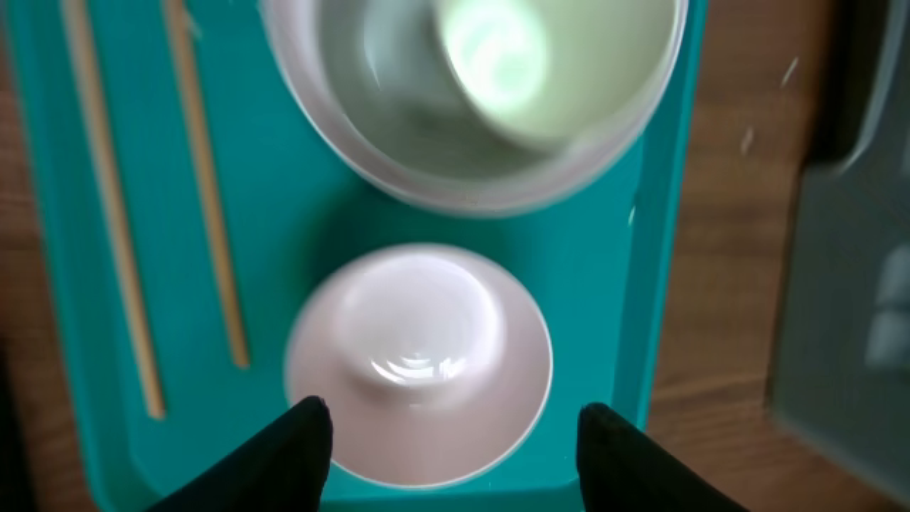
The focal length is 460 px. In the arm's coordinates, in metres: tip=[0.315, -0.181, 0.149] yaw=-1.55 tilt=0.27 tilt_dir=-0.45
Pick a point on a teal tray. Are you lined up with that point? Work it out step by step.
Teal tray: at (583, 249)
Where the gripper would land: (420, 272)
Offset right in the picture ≈ 0.090 m
Offset up in the picture ≈ 0.005 m
Picture right, in the arm's axes = (cos(yaw), sin(yaw)) = (cos(-1.55), sin(-1.55)) = (0.021, -1.000)
Picture up, in the arm's axes = (-sin(yaw), cos(yaw)) = (1.000, 0.021)
Move = offset right × picture right + offset up × picture up = 0.090 × (0.021, -1.000) + 0.005 × (1.000, 0.021) = (0.007, -0.090) m
New position = tip + move = (0.315, -0.181) + (0.007, -0.090) = (0.322, -0.271) m
Length of the move = √(0.007² + (-0.090)²) = 0.090 m
Lined up (within 0.02 m)? 0.090 ≥ 0.02, so no
